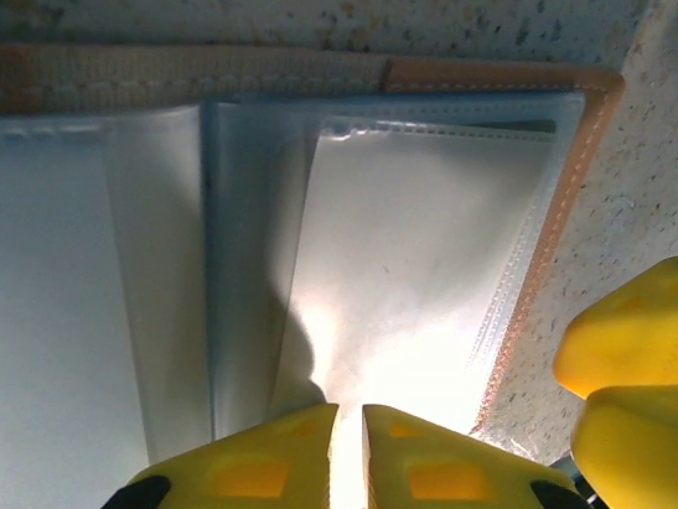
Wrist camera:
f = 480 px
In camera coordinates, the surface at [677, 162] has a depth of 15 centimeters.
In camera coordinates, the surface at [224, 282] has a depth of 7 centimeters.
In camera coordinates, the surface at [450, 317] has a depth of 10 centimeters.
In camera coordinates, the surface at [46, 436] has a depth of 7 centimeters.
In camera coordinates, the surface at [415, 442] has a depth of 7 centimeters.
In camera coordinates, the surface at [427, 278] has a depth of 9 centimeters.
